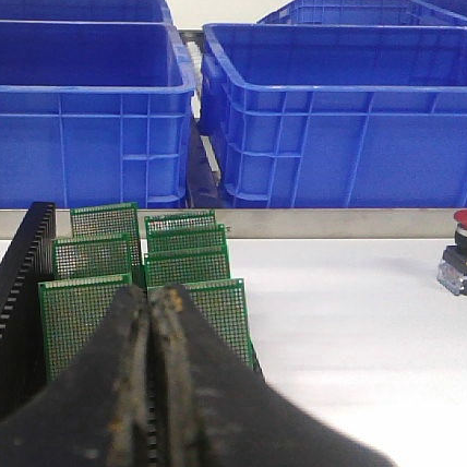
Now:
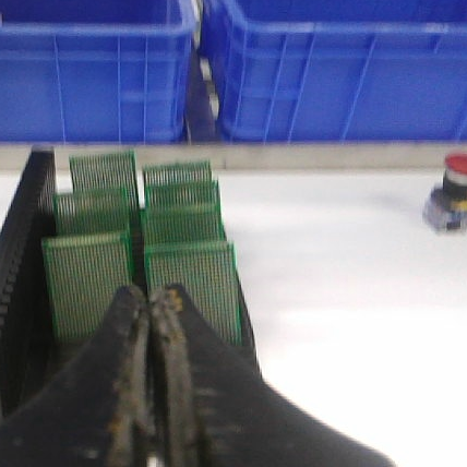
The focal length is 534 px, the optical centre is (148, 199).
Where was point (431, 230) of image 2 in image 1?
[447, 294]
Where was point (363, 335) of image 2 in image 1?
[388, 395]
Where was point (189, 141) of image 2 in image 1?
[191, 206]
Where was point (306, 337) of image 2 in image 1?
[325, 397]
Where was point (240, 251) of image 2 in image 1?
[249, 310]
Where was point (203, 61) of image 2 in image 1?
[203, 138]
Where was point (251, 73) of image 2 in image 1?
[252, 135]
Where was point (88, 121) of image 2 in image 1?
[90, 184]
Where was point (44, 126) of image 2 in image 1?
[45, 188]
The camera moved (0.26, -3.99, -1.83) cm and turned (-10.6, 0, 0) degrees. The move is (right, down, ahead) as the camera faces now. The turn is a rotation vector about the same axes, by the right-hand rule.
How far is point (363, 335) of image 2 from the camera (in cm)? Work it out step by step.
Same point in image 1: (388, 395)
Lens distortion: small
With the camera's turn undone = (388, 395) rotated by (10.6, 0, 0) degrees = (376, 289)
Parallax in y = 289 − 335 = -46 px
Pixels from centre = 289 − 199 = 90 px
Depth = (focal length × move down − pixels from centre × move ahead) / parallax = (534 × (-3.99) − 90 × (-1.83)) / (-46) = (-2130.66 − (-164.7)) / (-46) = -1965.96 / (-46) = 42.7 cm
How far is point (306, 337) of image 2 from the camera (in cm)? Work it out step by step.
Same point in image 1: (325, 397)
Lens distortion: small
With the camera's turn undone = (325, 397) rotated by (10.6, 0, 0) degrees = (316, 291)
Parallax in y = 291 − 337 = -46 px
Pixels from centre = 291 − 199 = 92 px
Depth = (focal length × move down − pixels from centre × move ahead) / parallax = (534 × (-3.99) − 92 × (-1.83)) / (-46) = (-2130.66 − (-168.36)) / (-46) = -1962.3 / (-46) = 42.7 cm
